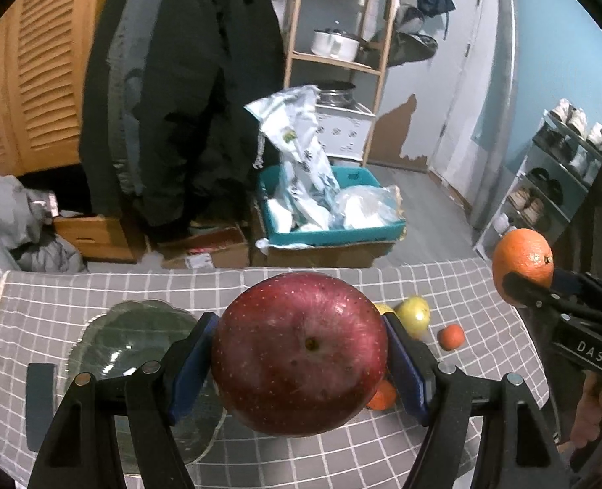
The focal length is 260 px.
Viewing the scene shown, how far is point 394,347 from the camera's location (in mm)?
91

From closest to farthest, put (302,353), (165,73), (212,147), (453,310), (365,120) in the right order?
(302,353)
(165,73)
(453,310)
(212,147)
(365,120)

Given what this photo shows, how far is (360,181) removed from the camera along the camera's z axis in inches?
31.53

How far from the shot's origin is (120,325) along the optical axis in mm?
306

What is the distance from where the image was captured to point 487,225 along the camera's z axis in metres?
1.104

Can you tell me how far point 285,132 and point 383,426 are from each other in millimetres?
549

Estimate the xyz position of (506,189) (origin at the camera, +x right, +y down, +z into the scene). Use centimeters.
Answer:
(122.5, -32.8, 114.9)

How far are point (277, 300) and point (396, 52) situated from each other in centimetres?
91.8

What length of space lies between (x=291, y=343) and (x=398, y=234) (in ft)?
2.065

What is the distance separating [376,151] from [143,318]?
1.752m

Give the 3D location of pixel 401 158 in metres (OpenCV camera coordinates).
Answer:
(0.752, -0.643, 1.749)

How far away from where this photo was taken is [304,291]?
0.093 meters

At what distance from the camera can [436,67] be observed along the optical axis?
4.075 feet

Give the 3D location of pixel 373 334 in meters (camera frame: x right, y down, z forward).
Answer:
(0.027, 0.033, 0.088)

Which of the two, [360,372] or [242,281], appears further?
[242,281]

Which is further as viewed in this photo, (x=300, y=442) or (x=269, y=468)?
(x=300, y=442)

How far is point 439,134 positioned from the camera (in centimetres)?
162.0

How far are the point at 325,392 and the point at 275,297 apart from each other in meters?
0.037

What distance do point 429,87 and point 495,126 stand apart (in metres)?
0.524

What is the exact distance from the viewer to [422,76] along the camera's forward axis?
4.241 feet

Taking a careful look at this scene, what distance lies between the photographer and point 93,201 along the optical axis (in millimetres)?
501

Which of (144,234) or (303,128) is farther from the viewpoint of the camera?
(144,234)

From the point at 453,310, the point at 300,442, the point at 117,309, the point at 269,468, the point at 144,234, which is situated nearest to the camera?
the point at 269,468
